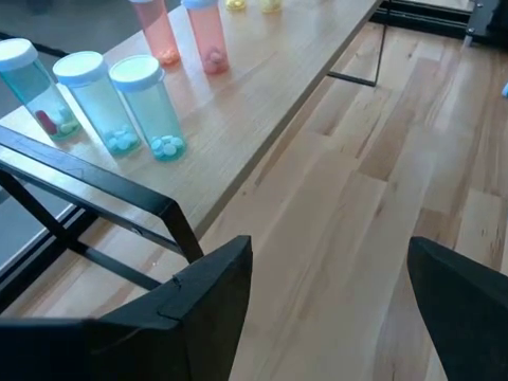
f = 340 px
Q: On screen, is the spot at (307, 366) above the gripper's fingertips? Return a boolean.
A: False.
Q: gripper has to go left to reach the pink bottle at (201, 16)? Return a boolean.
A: True
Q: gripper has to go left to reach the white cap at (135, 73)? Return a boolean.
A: True
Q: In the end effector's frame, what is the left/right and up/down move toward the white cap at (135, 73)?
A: Left 4.2 inches, then up 2.1 inches.
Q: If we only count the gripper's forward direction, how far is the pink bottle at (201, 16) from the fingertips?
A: 7.1 inches.
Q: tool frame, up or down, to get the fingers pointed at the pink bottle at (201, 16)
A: Up.
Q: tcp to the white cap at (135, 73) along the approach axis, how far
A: 4.2 inches.
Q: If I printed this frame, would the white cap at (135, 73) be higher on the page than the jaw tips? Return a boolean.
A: True.
